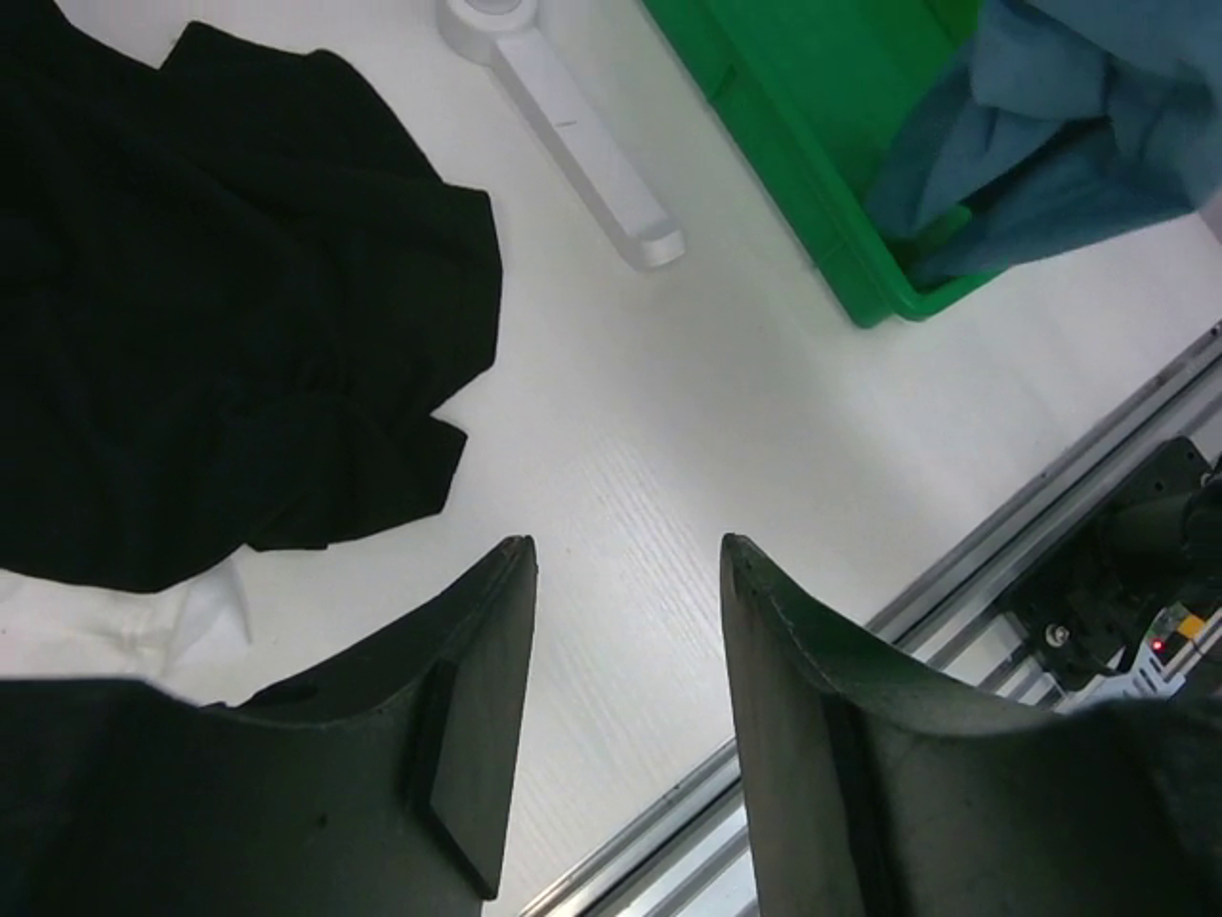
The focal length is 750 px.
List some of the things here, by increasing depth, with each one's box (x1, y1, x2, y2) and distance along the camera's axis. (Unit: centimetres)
1. blue cloth: [865, 0, 1222, 285]; 33.7 cm
2. black cloth: [0, 0, 502, 592]; 34.7 cm
3. white plastic handle: [491, 29, 685, 269]; 42.5 cm
4. green plastic tray: [643, 0, 991, 327]; 49.8 cm

